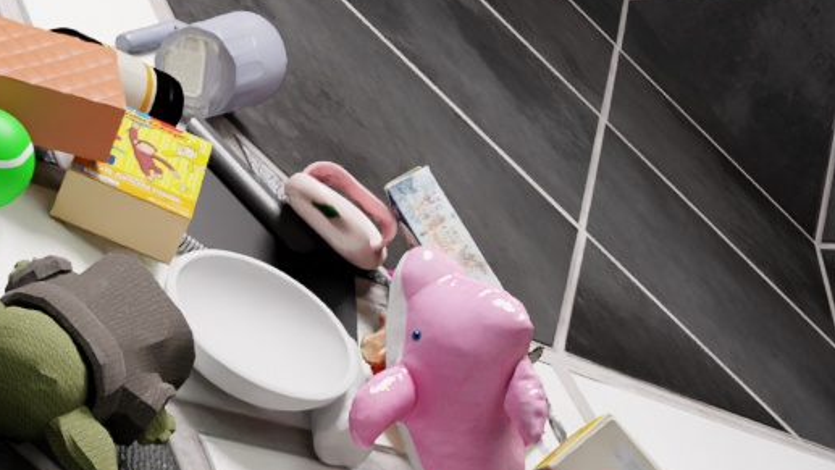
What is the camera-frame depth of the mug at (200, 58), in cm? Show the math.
Opposite edges: (119, 50), (264, 17)
Actual size across the line of sight ≈ 12.9 cm
Size in pixels = √((264 − 119)² + (50 − 17)²) = 149 px
Focal length ≈ 1480 px
Distance = focal length × actual size ÷ size in pixels = 1480 × 12.9 ÷ 149 = 128.1 cm
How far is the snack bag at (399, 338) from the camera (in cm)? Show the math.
Opposite edges: (369, 344), (545, 416)
Actual size across the line of sight ≈ 17.1 cm
Size in pixels = √((545 − 369)² + (416 − 344)²) = 190 px
Distance = focal length × actual size ÷ size in pixels = 1480 × 17.1 ÷ 190 = 133.2 cm
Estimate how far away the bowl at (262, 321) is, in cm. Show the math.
Opposite edges: (166, 266), (340, 397)
Actual size across the line of sight ≈ 15.2 cm
Size in pixels = √((340 − 166)² + (397 − 266)²) = 218 px
Distance = focal length × actual size ÷ size in pixels = 1480 × 15.2 ÷ 218 = 103.2 cm
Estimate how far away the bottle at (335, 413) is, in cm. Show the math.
Opposite edges: (355, 359), (353, 468)
Actual size across the line of sight ≈ 7.9 cm
Size in pixels = √((355 − 353)² + (468 − 359)²) = 109 px
Distance = focal length × actual size ÷ size in pixels = 1480 × 7.9 ÷ 109 = 107.3 cm
